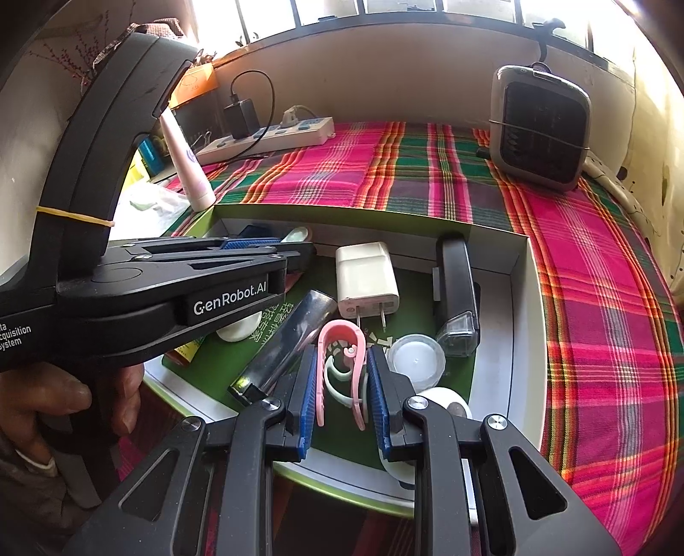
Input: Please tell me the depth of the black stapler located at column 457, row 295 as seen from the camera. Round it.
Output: around 12 cm
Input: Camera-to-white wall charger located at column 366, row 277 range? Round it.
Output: around 14 cm
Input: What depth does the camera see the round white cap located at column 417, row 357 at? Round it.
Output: around 11 cm
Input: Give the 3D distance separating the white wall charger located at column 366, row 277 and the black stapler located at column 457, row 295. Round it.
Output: around 5 cm
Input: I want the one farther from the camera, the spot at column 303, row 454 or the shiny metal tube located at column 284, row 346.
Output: the shiny metal tube located at column 284, row 346
